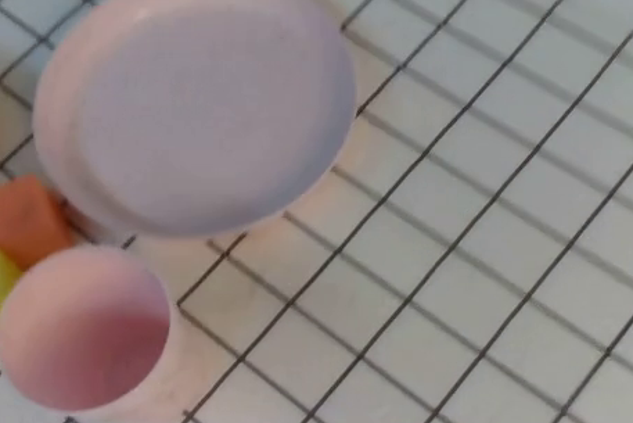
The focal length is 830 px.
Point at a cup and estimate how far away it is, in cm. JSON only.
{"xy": [82, 329], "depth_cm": 42.7}
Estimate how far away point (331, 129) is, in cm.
50.8
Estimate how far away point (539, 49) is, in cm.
52.3
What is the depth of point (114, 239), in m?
0.499
